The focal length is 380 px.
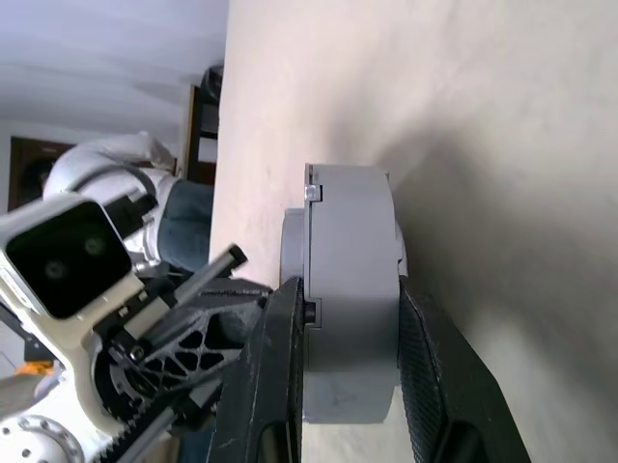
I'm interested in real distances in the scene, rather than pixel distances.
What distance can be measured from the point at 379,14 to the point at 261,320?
0.504 feet

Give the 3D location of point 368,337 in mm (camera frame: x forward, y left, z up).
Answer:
(87, -15, -24)

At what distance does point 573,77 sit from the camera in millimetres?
88

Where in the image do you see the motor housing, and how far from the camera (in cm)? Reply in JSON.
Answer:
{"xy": [350, 290], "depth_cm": 8.7}

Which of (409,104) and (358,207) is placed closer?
(358,207)

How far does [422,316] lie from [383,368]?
2.1 centimetres

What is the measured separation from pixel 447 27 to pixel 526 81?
0.042m

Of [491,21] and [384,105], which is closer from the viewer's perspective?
[491,21]

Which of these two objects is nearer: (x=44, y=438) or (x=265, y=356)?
(x=265, y=356)

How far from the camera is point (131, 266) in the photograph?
0.164 m

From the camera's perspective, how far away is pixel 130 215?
185 millimetres

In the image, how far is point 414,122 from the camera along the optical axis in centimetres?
14.1

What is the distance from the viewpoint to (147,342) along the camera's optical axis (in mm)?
136

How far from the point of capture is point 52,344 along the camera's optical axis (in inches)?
5.80

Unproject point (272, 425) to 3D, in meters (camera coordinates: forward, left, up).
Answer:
(0.058, 0.005, -0.030)

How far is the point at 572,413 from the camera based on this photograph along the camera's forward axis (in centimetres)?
8.1

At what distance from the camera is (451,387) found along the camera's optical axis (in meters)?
0.064

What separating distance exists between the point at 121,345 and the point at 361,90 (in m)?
0.151
